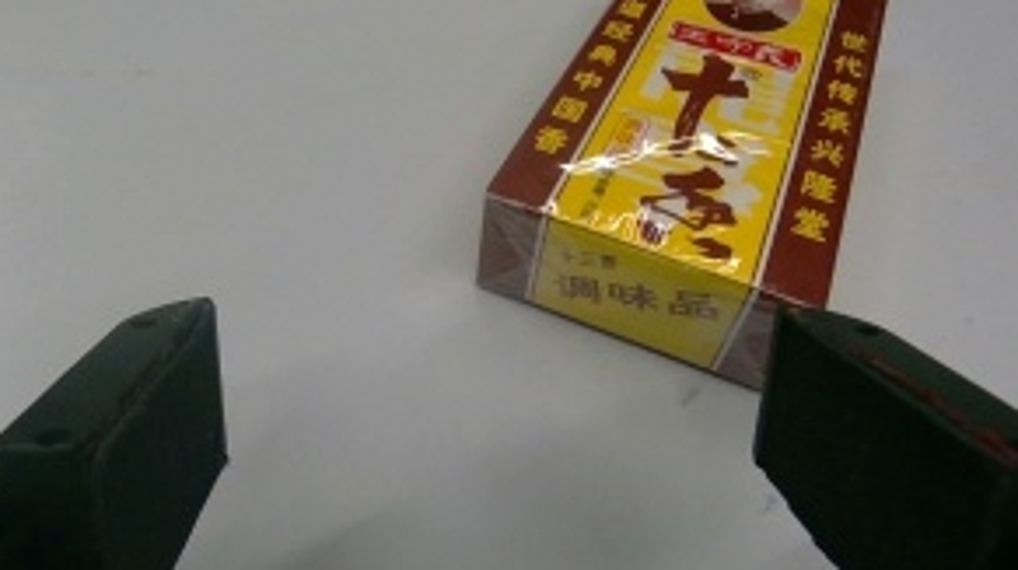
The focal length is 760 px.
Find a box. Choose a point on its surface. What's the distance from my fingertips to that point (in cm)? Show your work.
Where the fingertips would meet: pixel (481, 355), depth ≈ 11.4 cm
Box: pixel (666, 204), depth ≈ 13.1 cm
Ahead = object depth - fingertip depth = 13.1 - 11.4 = 1.7 cm
Right of the fingertips ≈ 3.4 cm
Down from the fingertips ≈ -2.5 cm
Total distance = √(ahead² + right² + down²) = √(1.7² + 3.4² + (-2.5)²) = 4.5 cm
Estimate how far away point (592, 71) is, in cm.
15.6
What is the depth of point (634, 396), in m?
0.135
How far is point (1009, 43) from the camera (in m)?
0.211
